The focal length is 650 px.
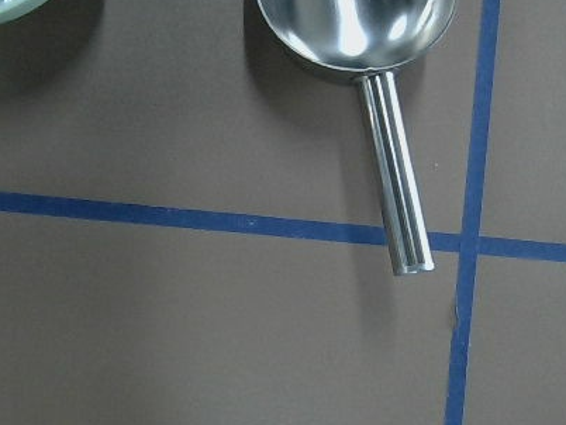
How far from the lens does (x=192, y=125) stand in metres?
0.338

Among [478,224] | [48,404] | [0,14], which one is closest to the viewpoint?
[0,14]

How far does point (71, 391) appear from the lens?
0.330 m

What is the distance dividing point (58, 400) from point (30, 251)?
3.01 inches

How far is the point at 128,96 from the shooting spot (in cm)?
33.6

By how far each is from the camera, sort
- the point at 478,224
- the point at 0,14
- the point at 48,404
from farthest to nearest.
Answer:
1. the point at 478,224
2. the point at 48,404
3. the point at 0,14

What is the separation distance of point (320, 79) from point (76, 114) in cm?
12.5

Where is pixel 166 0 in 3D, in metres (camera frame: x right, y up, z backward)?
(-0.060, 0.110, -0.338)

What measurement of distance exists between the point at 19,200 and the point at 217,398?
0.468 ft

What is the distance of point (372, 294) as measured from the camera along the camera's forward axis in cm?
34.6

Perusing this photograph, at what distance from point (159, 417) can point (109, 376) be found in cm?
3.3

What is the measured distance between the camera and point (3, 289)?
328 mm

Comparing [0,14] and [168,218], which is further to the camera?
[168,218]

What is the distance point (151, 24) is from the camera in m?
0.337

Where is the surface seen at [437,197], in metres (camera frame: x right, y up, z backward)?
(0.083, 0.008, -0.350)

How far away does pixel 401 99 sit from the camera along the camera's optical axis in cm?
34.9

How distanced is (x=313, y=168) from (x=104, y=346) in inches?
5.56

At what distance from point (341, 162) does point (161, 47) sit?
0.365 ft

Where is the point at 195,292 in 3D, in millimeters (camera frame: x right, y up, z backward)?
(-45, -41, -337)

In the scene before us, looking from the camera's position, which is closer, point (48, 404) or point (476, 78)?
point (48, 404)

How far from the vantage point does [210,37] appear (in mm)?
340

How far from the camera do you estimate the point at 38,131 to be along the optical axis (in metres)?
0.331

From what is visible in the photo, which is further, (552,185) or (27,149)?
(552,185)
